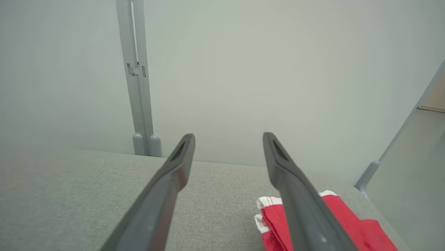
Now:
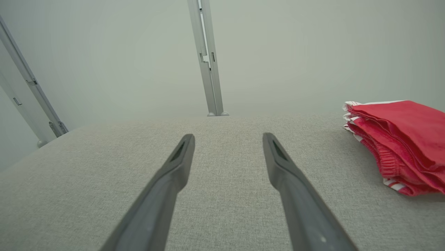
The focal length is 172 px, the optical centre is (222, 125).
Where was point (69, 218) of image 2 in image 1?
out of view
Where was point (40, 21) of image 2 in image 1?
out of view
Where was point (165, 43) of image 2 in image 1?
[82, 40]
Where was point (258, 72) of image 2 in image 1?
[196, 99]
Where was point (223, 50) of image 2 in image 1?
[157, 66]
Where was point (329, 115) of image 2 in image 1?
[252, 181]
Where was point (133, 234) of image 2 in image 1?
on the gripper
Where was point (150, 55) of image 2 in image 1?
[60, 50]
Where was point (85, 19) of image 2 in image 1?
out of view
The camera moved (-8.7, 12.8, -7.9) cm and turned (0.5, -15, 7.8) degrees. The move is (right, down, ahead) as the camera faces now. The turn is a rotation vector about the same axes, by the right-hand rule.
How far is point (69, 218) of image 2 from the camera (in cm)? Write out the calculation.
Match in image 1: out of view, so can't triangulate
Estimated depth ≈ 23.9 cm
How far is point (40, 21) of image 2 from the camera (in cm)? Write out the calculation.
Match in image 1: out of view, so can't triangulate
Estimated depth ≈ 75.0 cm
